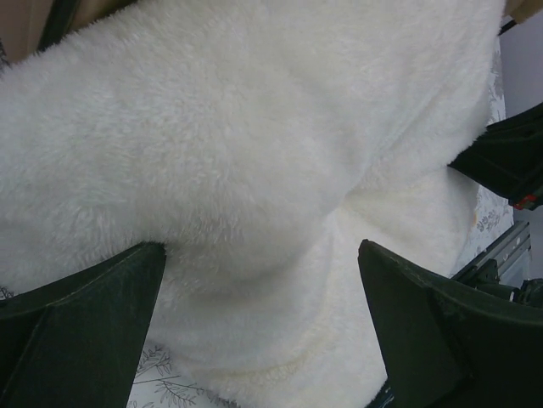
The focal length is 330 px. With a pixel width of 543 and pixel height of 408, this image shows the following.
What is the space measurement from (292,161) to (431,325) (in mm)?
81

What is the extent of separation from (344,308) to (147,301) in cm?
14.2

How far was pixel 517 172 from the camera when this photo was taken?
0.935 ft

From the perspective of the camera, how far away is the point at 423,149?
25.2 centimetres

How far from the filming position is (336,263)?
9.14 inches

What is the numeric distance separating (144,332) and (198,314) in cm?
4.5

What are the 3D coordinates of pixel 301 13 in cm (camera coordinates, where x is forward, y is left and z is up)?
(13.1, -1.5, 7.7)

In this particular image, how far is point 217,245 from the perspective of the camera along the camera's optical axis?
142 millimetres

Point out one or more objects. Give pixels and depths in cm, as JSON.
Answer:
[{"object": "pillow", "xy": [254, 127], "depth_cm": 13.2}]

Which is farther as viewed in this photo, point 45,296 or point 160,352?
point 160,352

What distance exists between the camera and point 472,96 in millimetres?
236

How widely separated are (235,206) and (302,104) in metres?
0.051

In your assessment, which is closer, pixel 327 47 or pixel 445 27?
pixel 327 47

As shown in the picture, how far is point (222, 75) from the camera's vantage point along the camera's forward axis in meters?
0.124

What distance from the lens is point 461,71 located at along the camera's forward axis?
0.689ft

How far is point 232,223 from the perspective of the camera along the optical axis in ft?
0.448

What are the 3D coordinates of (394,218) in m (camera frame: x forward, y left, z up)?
(0.271, -0.106, -0.010)

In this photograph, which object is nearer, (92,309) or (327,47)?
(92,309)
